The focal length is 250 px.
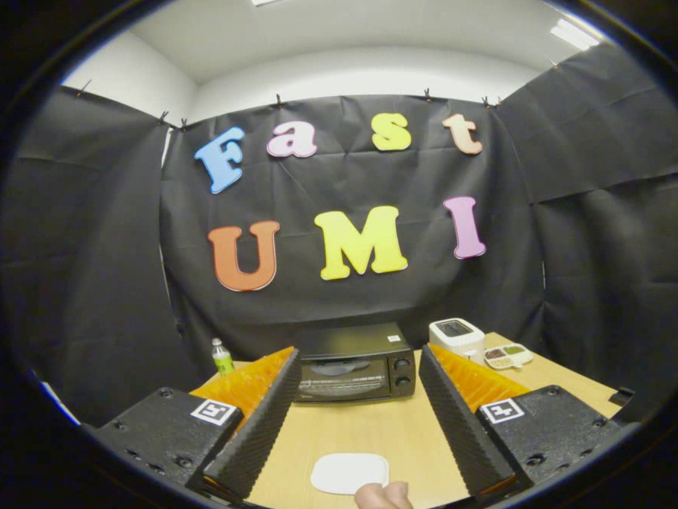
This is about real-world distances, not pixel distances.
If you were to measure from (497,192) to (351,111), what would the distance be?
876 millimetres

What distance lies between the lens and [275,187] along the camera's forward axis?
1.049 metres

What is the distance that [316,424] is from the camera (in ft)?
1.580

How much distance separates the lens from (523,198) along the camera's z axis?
970 mm

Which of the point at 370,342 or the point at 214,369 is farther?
the point at 214,369

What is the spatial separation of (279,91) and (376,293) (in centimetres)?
142.2

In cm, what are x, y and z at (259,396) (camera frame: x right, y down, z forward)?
(-3.6, 7.0, 8.8)

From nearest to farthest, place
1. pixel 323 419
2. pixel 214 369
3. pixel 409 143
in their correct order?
pixel 323 419
pixel 214 369
pixel 409 143

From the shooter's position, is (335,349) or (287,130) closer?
(335,349)

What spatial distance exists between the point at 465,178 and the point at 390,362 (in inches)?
39.07

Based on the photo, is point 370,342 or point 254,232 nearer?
point 370,342

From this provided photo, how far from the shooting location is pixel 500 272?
0.961 metres

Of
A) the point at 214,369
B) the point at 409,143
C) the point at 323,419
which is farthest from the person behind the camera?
the point at 409,143

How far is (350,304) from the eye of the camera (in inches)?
37.75

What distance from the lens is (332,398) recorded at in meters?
0.547

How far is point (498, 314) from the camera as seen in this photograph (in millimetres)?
939

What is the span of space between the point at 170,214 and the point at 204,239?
0.249 meters

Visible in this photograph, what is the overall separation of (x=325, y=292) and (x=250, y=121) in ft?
3.594

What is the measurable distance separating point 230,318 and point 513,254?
130.0cm

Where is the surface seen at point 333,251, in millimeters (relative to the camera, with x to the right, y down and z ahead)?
(-22, -12, 1010)

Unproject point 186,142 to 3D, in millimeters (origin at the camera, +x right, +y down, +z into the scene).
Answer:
(-896, -734, 1101)

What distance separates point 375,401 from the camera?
1.860ft

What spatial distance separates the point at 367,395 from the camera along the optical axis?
53.8 cm
